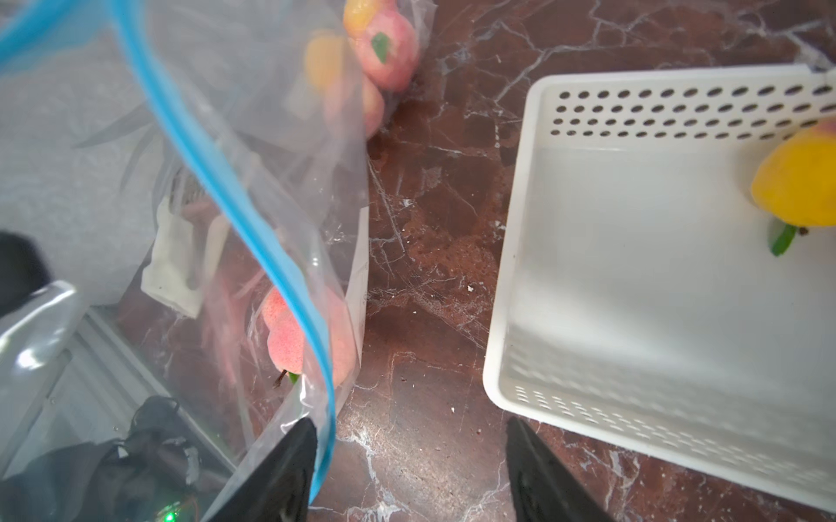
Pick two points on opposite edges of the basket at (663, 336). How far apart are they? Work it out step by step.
Actual size ≈ 25.6 cm
Opposite edges: (659, 71), (659, 457)
Size in the image = 457 - 71 = 386 px
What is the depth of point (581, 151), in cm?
30.5
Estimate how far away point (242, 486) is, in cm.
6.7
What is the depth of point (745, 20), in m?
0.292
